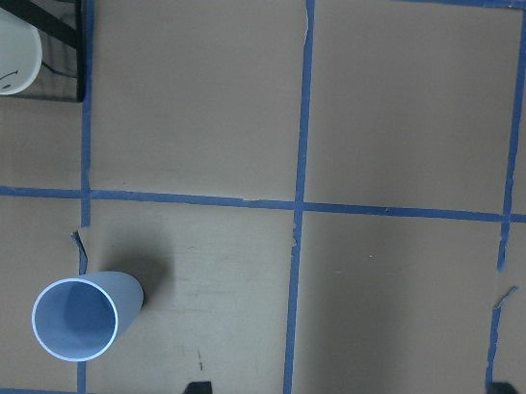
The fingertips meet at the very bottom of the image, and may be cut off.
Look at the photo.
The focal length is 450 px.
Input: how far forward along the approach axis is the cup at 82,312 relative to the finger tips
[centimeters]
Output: Around 31.0 cm
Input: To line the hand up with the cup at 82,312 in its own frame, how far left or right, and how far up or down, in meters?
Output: Left 0.259 m, then down 0.063 m
